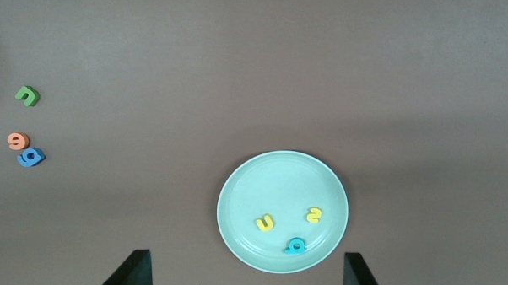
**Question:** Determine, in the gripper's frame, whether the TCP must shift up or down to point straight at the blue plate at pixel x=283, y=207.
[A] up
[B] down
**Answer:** B

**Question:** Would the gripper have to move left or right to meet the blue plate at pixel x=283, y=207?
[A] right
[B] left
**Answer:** A

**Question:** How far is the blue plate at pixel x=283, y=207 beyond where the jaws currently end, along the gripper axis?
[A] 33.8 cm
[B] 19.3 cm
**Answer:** A

